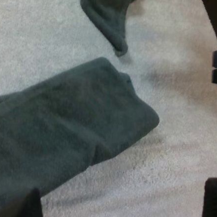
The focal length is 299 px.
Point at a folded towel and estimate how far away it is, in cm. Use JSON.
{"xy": [50, 138], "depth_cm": 39.3}
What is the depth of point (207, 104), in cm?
60.5
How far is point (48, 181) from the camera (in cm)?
36.9
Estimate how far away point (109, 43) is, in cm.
52.6
